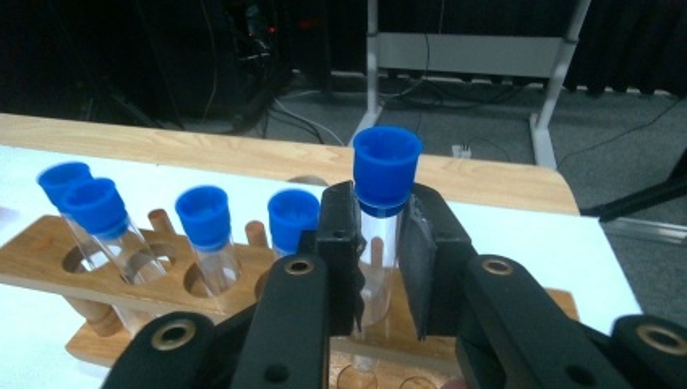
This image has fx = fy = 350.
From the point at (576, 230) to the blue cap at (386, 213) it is 0.26 m.
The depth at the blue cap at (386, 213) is 0.07 m.
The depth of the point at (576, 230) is 0.27 m.
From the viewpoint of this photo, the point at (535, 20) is 1.61 m away.
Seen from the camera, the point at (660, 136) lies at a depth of 1.50 m.
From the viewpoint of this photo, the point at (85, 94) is 1.38 m away.
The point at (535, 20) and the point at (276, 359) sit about 1.97 m from each other.
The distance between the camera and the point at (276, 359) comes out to 0.05 m.
